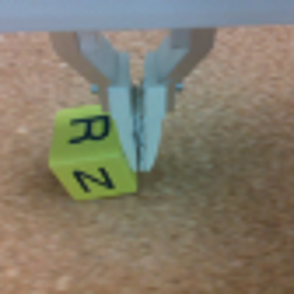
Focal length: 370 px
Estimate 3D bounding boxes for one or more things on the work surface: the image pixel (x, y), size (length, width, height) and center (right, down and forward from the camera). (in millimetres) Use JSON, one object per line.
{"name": "yellow-green letter cube", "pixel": [89, 159], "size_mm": [37, 33, 40], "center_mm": [-25, 4, 187]}

